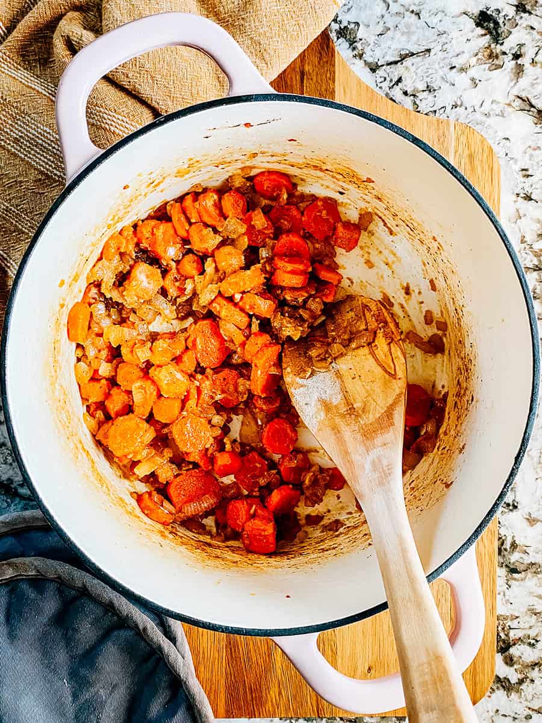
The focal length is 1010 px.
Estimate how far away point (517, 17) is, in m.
0.557
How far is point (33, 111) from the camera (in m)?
0.510
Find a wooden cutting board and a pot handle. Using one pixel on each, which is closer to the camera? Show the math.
Wooden cutting board: at (372, 638), depth ≈ 52.0 cm
Pot handle: at (129, 49), depth ≈ 42.3 cm
Comparison: 42.3 < 52.0
Answer: pot handle
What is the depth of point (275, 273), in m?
0.524
